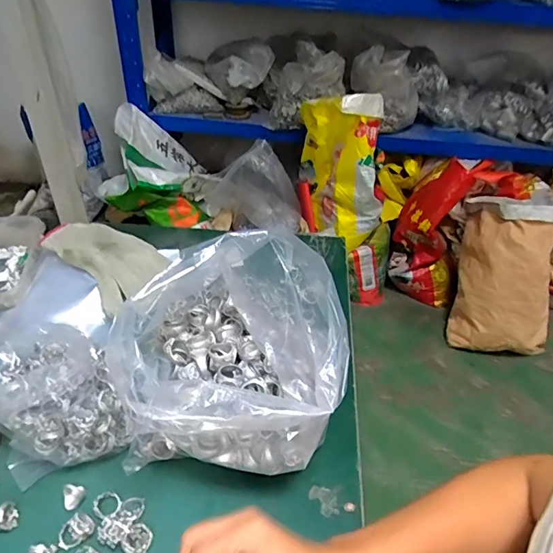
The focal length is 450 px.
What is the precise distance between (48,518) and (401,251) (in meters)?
1.545

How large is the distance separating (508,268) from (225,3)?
1351mm

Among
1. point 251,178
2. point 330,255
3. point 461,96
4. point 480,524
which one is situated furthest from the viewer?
point 461,96

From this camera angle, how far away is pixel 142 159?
1.607m

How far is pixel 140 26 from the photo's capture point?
5.149 ft

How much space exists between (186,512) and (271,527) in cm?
15.8

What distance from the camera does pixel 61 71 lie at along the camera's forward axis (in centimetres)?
62.2

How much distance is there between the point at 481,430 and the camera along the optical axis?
1.400 meters

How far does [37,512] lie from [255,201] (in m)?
1.394

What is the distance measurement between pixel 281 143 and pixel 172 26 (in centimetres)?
70.7

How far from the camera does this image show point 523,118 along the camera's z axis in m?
1.758

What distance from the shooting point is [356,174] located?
1.541 metres

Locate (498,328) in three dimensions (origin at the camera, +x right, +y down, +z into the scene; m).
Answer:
(0.771, 0.181, 1.539)

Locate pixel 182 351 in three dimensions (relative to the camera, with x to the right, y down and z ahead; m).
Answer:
(-0.100, 0.080, 0.482)

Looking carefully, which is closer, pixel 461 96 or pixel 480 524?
pixel 480 524

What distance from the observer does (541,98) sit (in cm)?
174.4

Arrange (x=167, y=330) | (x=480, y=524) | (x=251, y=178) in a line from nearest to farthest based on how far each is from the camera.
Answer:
(x=480, y=524) < (x=167, y=330) < (x=251, y=178)

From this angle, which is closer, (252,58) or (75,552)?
(75,552)

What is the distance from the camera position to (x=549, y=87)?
5.836 feet

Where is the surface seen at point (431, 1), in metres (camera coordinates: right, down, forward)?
(0.510, -0.903, 1.468)

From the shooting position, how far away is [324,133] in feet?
4.970

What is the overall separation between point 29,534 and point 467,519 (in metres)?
0.386
